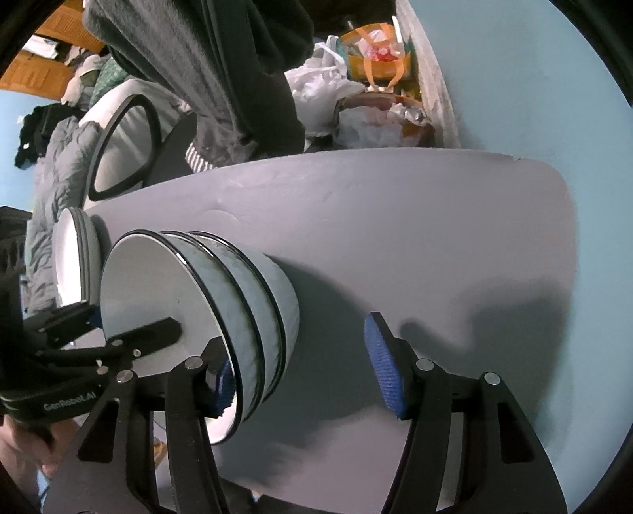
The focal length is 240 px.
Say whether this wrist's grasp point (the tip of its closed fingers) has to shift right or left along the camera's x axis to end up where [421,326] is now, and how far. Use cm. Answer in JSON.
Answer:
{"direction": "right", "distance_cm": 6.9}

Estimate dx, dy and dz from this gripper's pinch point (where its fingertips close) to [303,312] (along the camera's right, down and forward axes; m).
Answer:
(-0.004, 0.000, 0.032)

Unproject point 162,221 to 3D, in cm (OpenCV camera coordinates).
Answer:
(-13.8, -3.4, 20.4)

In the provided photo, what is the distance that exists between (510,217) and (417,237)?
67mm

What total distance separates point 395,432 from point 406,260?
132mm

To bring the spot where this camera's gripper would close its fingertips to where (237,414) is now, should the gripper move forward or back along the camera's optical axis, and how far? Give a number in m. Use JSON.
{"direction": "back", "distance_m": 0.051}

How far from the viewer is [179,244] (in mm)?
89

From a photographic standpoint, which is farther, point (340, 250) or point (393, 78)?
point (393, 78)

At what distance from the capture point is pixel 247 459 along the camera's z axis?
0.192 m

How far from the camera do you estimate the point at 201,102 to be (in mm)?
330

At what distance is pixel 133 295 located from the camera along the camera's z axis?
0.129 metres

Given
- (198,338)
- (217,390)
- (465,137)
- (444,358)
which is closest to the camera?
(217,390)

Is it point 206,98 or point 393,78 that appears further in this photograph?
point 393,78

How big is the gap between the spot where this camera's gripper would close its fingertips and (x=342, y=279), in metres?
0.038

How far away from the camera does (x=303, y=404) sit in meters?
0.165

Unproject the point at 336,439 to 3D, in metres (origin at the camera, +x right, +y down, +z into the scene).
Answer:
(0.024, 0.148, 0.158)

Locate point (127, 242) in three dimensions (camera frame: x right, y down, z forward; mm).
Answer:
(-93, -8, 102)

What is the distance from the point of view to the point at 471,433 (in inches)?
1.89

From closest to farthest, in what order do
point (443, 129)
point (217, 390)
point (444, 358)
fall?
point (217, 390) → point (444, 358) → point (443, 129)

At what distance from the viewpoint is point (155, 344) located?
133 mm

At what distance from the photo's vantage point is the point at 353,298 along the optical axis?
149 millimetres

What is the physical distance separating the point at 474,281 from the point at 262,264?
0.126m

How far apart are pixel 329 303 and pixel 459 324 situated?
0.282 ft

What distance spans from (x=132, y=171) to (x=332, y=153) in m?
1.053

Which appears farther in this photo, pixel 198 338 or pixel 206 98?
pixel 206 98

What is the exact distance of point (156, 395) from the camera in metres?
0.061

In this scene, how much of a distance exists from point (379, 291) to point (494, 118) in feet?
0.916
